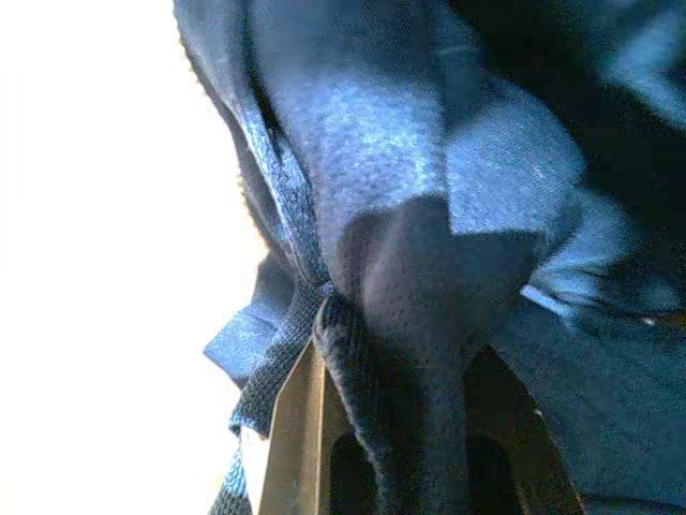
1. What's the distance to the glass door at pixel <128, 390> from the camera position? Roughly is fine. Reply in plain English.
This image doesn't seem to have a glass door in it.
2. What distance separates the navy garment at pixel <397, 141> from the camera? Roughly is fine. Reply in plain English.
In camera coordinates, the navy garment at pixel <397, 141> has a depth of 8 cm.
